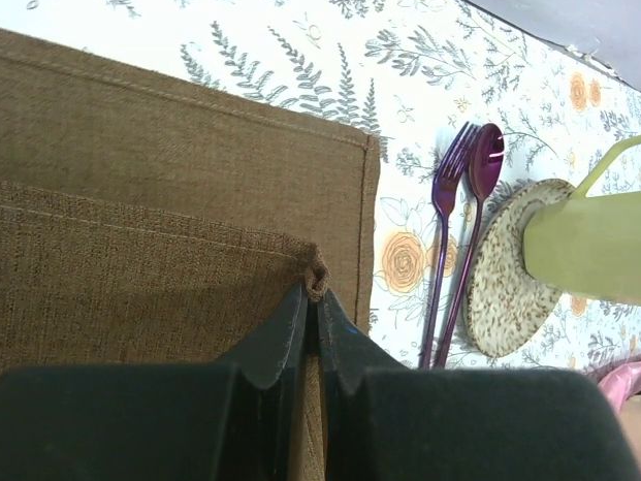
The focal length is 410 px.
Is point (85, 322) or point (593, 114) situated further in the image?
point (593, 114)

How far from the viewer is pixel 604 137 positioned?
434mm

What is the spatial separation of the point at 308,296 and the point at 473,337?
0.615ft

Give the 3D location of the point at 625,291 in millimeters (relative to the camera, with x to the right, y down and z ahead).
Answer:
(204, 34, 269)

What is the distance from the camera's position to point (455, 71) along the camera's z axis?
0.282 m

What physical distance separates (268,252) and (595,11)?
367 mm

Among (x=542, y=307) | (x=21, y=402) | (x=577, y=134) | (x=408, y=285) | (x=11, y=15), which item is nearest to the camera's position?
(x=21, y=402)

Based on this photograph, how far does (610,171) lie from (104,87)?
0.499 meters

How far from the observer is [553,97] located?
14.41 inches

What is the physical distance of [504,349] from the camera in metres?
0.307

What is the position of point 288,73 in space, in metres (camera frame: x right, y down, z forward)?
(-0.016, -0.083, 0.203)

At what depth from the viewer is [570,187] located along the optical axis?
34.2cm

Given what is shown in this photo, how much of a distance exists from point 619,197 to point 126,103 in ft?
0.995

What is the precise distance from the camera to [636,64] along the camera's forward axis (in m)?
0.449

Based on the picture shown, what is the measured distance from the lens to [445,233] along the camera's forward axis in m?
0.268

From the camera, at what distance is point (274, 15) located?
0.197 m

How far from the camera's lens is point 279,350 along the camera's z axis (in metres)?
0.087

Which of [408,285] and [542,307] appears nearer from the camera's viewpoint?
[408,285]

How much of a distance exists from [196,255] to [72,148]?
0.060m

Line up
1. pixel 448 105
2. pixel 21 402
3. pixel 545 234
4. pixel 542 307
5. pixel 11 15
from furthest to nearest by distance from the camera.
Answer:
pixel 542 307 > pixel 545 234 > pixel 448 105 > pixel 11 15 > pixel 21 402

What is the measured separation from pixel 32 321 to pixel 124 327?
2.8 centimetres

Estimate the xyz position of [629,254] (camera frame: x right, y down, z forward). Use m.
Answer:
(0.197, 0.009, 0.257)

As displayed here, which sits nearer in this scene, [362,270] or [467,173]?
[362,270]
